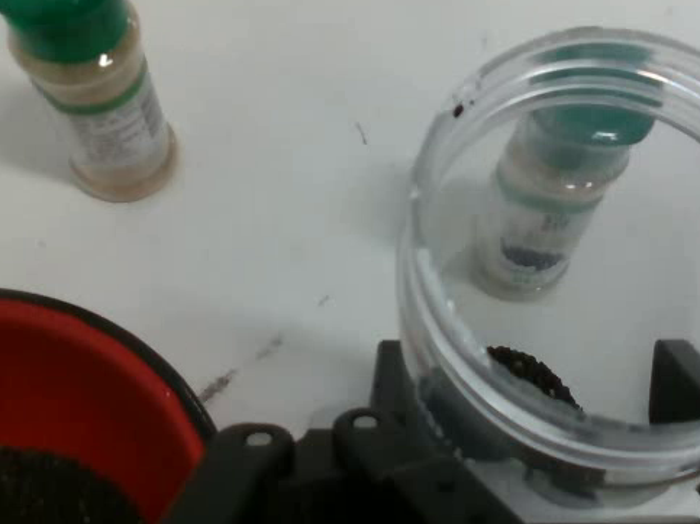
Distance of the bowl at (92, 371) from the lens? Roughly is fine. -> 0.25m
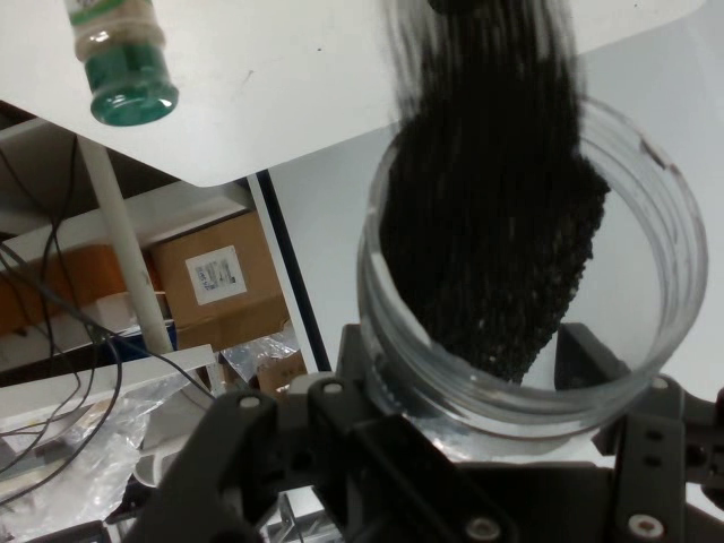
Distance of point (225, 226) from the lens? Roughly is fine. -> 1.32m
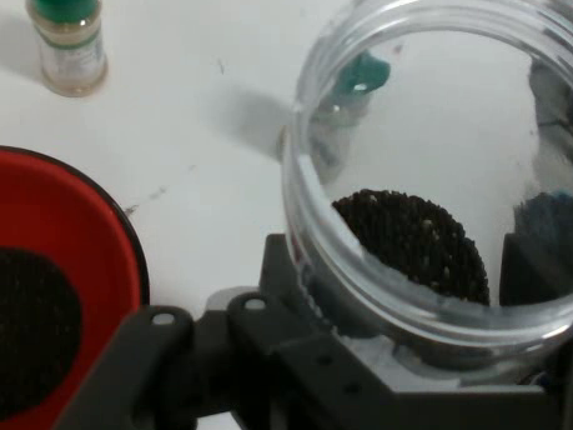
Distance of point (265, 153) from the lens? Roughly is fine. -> 0.46m
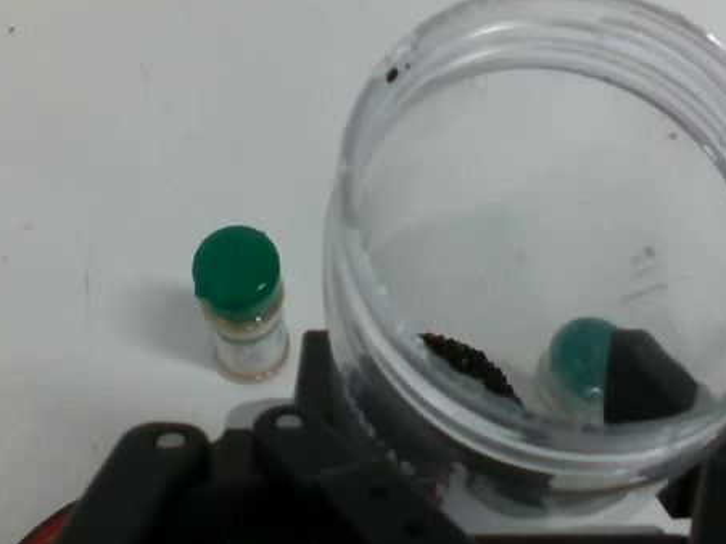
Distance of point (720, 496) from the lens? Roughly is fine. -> 0.12m
